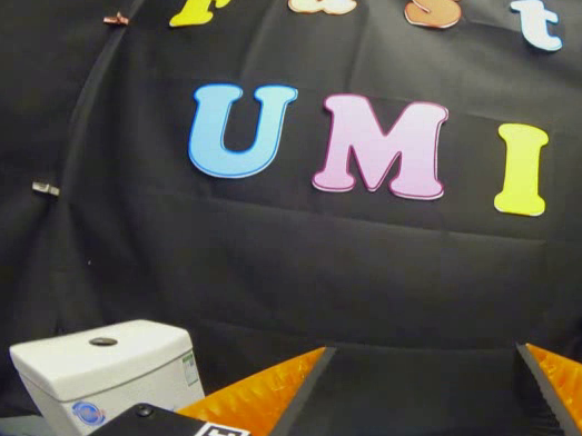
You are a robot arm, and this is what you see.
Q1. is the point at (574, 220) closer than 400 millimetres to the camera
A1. No.

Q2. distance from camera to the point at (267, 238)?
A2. Around 97.7 centimetres.

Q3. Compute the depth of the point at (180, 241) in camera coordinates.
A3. About 102.5 centimetres.

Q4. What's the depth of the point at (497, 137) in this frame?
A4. It's roughly 87.6 centimetres from the lens.

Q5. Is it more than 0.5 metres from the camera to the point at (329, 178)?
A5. Yes.

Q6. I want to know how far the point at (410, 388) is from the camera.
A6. Estimated at 91.1 centimetres.

